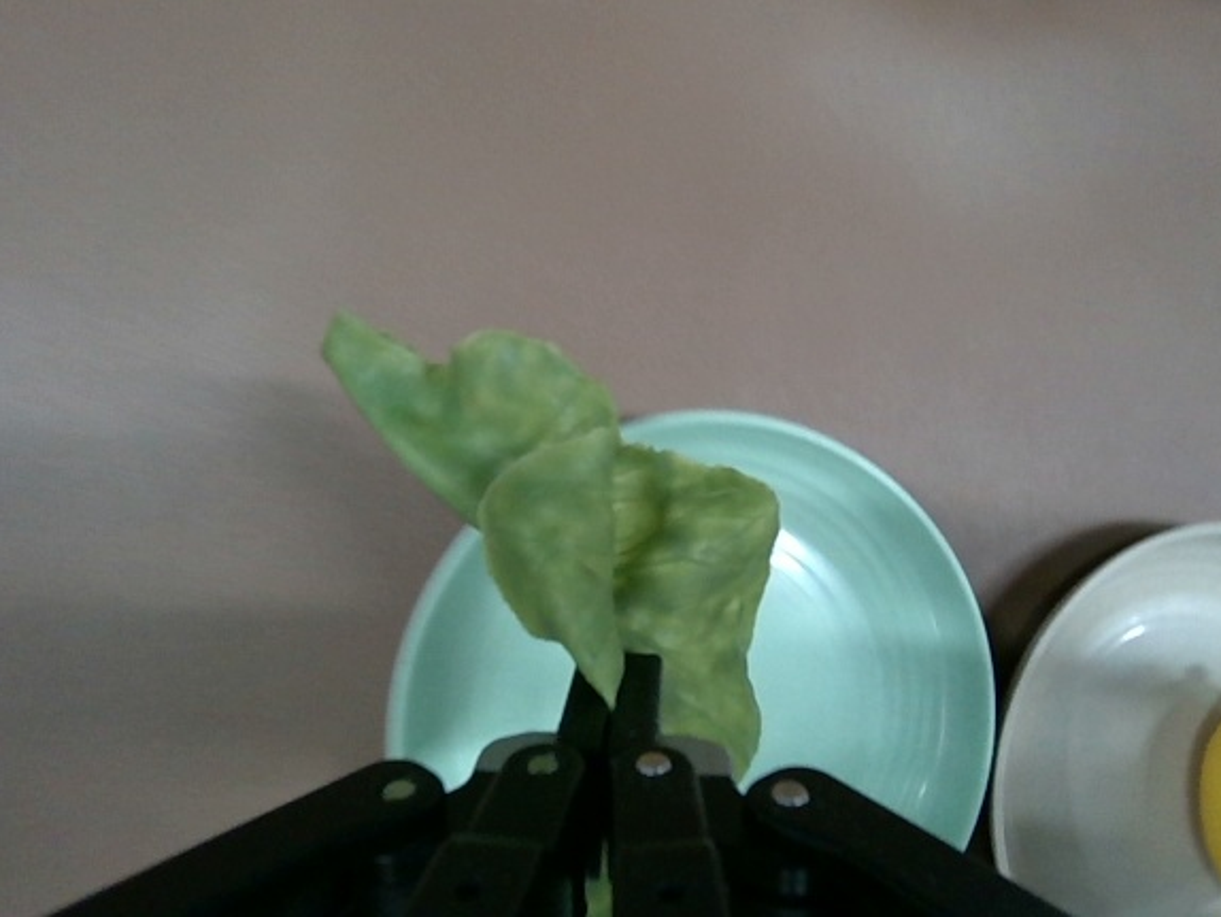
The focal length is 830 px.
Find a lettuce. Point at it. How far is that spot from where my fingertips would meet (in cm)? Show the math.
Where the fingertips would meet: pixel (618, 727), depth ≈ 16.4 cm
Lettuce: pixel (624, 545), depth ≈ 15.4 cm
Ahead = object depth - fingertip depth = 15.4 - 16.4 = -1.0 cm
Right of the fingertips ≈ 0.2 cm
Down from the fingertips ≈ -3.8 cm
Straight-line distance = √(ahead² + right² + down²) = √((-1.0)² + 0.2² + (-3.8)²) = 3.9 cm
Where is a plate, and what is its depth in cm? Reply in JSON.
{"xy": [868, 656], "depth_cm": 27.2}
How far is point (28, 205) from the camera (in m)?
0.245
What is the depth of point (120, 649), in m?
0.242
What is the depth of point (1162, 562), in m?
0.293
